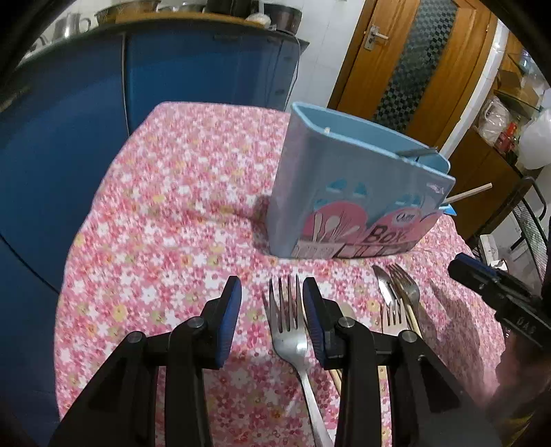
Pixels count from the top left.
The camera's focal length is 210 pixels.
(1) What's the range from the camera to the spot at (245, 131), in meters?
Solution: 0.305
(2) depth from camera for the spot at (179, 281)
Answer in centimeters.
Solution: 14.4
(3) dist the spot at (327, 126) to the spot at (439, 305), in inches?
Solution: 9.0
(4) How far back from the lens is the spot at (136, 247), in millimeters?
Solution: 150
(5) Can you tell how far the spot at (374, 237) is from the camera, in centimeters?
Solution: 17.0
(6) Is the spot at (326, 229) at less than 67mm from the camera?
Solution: no
